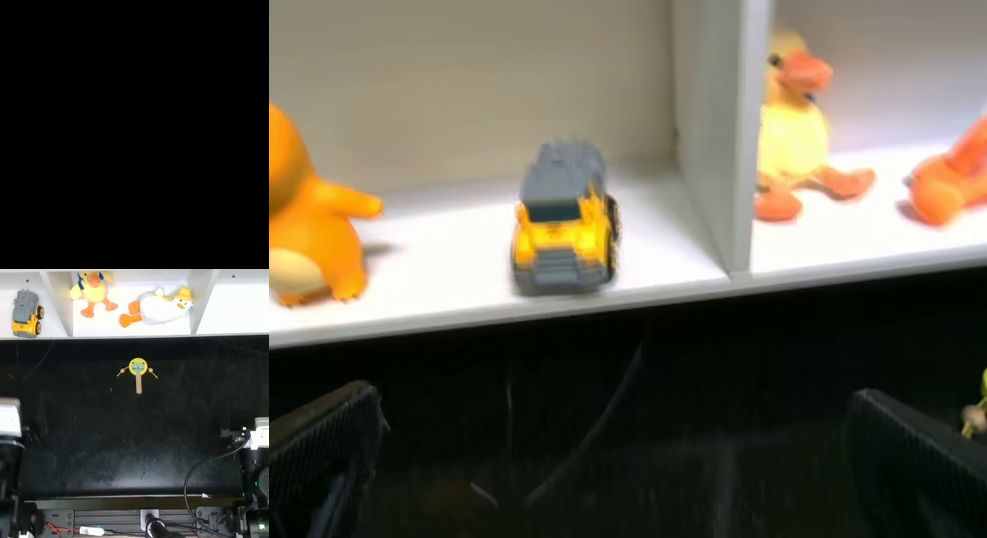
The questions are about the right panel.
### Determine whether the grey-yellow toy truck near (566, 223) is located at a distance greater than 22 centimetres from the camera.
yes

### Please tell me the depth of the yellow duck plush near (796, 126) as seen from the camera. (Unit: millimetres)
360 millimetres

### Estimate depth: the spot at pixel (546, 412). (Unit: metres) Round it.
0.35 metres

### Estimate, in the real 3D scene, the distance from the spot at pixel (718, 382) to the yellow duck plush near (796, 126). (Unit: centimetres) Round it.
19 centimetres

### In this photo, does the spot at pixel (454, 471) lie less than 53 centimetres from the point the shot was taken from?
yes

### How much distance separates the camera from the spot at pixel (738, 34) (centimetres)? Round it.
24 centimetres

